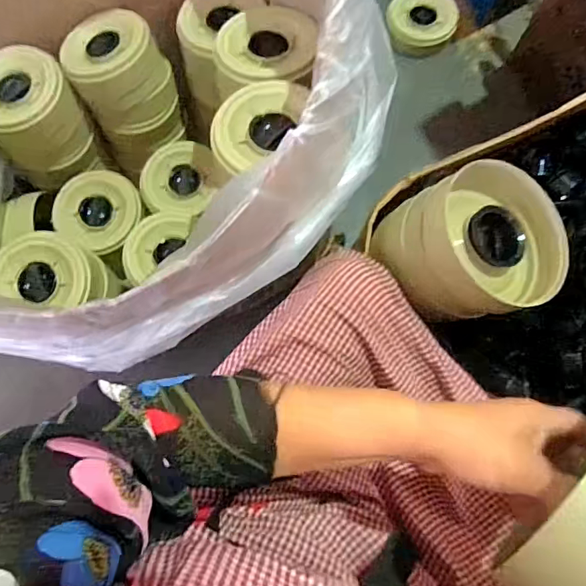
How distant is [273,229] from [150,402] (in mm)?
214

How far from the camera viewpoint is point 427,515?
0.53 metres

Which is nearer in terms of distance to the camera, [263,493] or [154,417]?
[154,417]

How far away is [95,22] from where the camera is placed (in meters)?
0.77

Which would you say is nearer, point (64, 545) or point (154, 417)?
point (64, 545)

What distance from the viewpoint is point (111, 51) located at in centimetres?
79.5

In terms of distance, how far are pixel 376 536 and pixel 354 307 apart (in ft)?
0.70

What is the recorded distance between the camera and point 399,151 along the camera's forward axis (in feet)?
3.39

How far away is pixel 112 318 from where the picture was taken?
16.49 inches

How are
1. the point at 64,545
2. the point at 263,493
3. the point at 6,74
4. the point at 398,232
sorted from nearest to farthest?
the point at 64,545 → the point at 263,493 → the point at 398,232 → the point at 6,74

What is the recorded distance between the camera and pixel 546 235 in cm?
56.6

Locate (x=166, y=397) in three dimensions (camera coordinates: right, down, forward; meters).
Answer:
(-0.085, 0.069, 0.323)

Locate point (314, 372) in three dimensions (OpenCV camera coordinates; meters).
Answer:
(0.019, 0.078, 0.488)

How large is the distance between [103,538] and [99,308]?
0.21 meters

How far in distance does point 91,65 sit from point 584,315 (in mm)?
830

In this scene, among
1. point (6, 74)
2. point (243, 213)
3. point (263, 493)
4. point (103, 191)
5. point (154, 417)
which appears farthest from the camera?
point (103, 191)

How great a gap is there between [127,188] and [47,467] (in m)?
0.72

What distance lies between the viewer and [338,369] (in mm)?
496

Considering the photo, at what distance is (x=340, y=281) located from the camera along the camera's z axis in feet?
1.68

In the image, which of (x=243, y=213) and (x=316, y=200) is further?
(x=316, y=200)

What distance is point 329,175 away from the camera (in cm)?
51.5

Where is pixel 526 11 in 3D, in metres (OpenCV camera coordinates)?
(0.514, -0.627, 1.113)

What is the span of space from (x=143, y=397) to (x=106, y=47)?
0.70 meters
